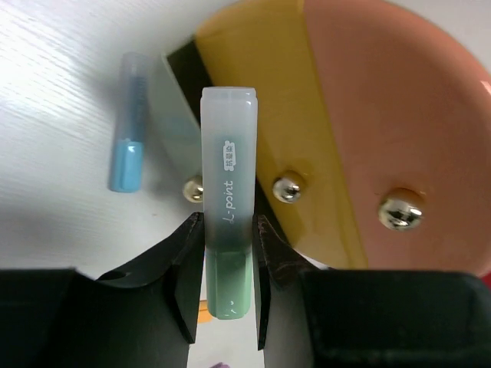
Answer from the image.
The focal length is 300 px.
Would you mind estimating how wide the blue highlighter at 133,76 is? Tell me briefly. About 0.9 inches across.
Which of these is closer to the viewer: the blue cap at 128,151 or the green highlighter at 229,107? Tell me briefly. The green highlighter is closer to the camera.
Please work out how wide the green highlighter at 229,107 is. Tell me briefly. Around 0.8 inches across.
Quick check: width of the blue cap at 128,151? Tell me briefly. Just about 0.9 inches.
Compute the real length of the blue cap at 128,151. Tell me briefly. About 1.7 inches.
What's your best estimate of how long the blue highlighter at 133,76 is? Tell me briefly. That's around 4.6 inches.
